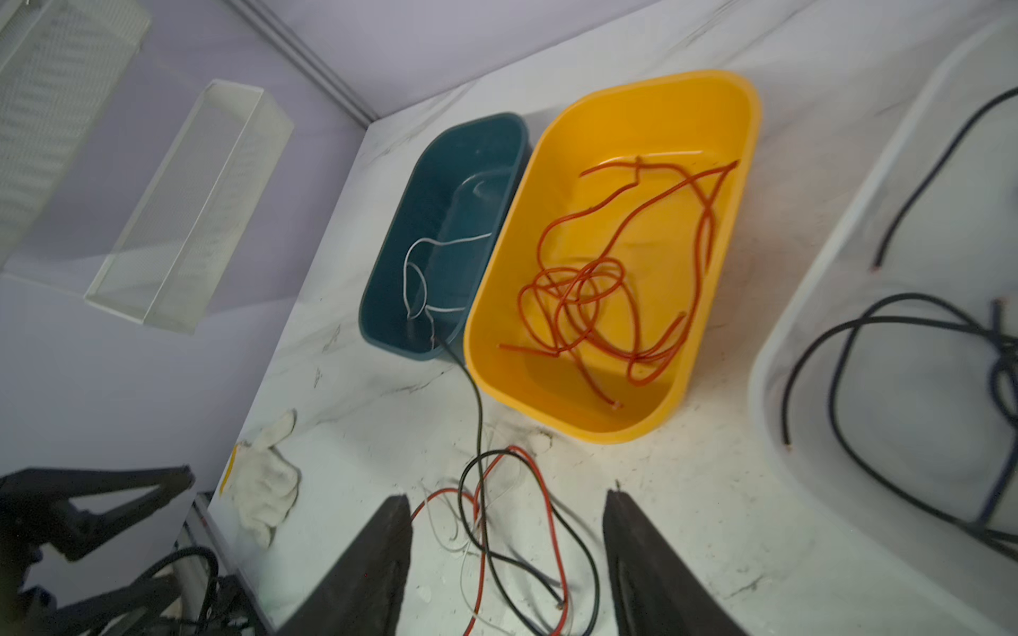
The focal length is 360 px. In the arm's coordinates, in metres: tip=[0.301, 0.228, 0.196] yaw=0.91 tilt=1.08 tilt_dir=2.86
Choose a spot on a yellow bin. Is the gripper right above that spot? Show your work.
Yellow bin: at (687, 120)
Where the gripper would land: (662, 512)
Gap right in the picture ≈ 0.081 m
Gap up in the picture ≈ 0.245 m
Picture right, in the arm's axes = (cos(yaw), sin(yaw)) = (cos(0.91), sin(0.91)) = (0.614, 0.790)
Picture up, in the arm's axes = (-sin(yaw), cos(yaw)) = (-0.790, 0.614)
Move = gap right · picture right + gap up · picture up = 0.081 · (0.614, 0.790) + 0.245 · (-0.790, 0.614) = (-0.144, 0.214) m
Target = tip + move = (0.301, 0.228) + (-0.144, 0.214) = (0.157, 0.442) m
Length of the move = √((-0.144)² + 0.214²) = 0.258 m
Lined up (within 0.02 m)? 0.258 ≥ 0.02, so no
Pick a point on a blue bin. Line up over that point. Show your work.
Blue bin: at (468, 170)
Where the gripper would land: (662, 512)
Gap right in the picture ≈ -0.148 m
Gap up in the picture ≈ 0.352 m
Picture right, in the arm's axes = (cos(yaw), sin(yaw)) = (cos(0.91), sin(0.91)) = (0.614, 0.790)
Picture up, in the arm's axes = (-sin(yaw), cos(yaw)) = (-0.790, 0.614)
Move = gap right · picture right + gap up · picture up = -0.148 · (0.614, 0.790) + 0.352 · (-0.790, 0.614) = (-0.369, 0.099) m
Target = tip + move = (0.301, 0.228) + (-0.369, 0.099) = (-0.068, 0.327) m
Length of the move = √((-0.369)² + 0.099²) = 0.382 m
Lined up before moving (within 0.02 m)? 0.382 ≥ 0.02, so no
